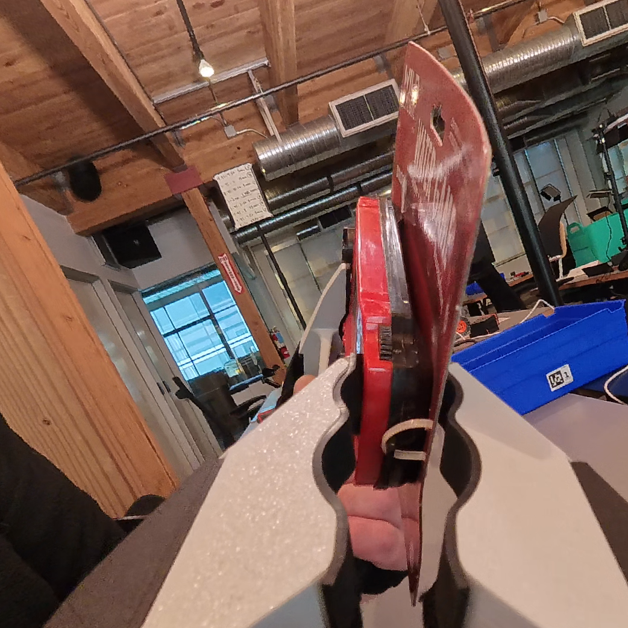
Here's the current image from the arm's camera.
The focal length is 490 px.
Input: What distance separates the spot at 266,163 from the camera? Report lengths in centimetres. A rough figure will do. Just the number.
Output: 518
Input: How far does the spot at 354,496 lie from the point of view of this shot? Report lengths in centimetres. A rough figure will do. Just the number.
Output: 24
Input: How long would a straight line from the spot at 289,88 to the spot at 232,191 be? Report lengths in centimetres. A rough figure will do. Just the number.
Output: 219
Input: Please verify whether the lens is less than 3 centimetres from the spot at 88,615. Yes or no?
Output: no
